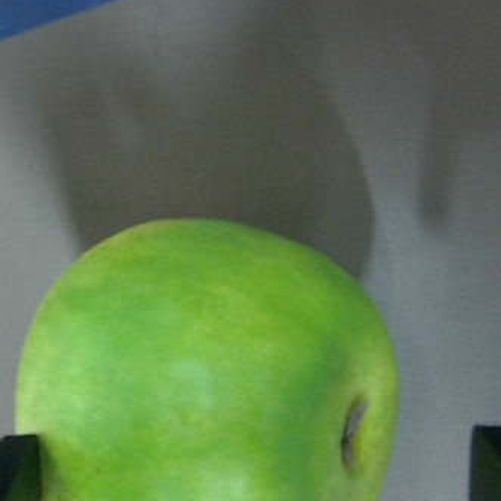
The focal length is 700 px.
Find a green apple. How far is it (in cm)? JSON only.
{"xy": [209, 385], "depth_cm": 13.4}
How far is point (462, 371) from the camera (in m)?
0.20
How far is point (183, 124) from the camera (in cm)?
17.4
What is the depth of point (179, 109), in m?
0.17
